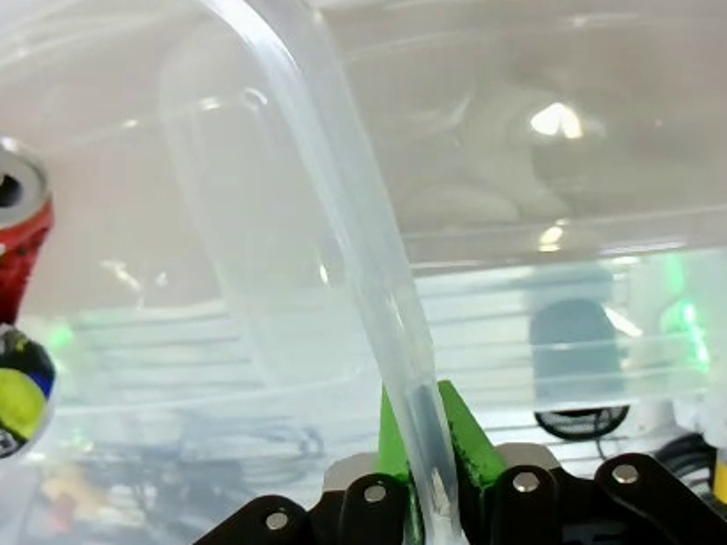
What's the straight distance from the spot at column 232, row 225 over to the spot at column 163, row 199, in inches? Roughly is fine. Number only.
2
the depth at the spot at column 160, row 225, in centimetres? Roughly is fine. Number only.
38
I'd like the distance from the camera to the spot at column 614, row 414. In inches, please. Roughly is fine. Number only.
20
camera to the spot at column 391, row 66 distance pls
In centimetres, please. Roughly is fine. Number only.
33
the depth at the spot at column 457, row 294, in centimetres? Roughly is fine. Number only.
40
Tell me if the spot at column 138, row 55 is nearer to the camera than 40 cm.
yep
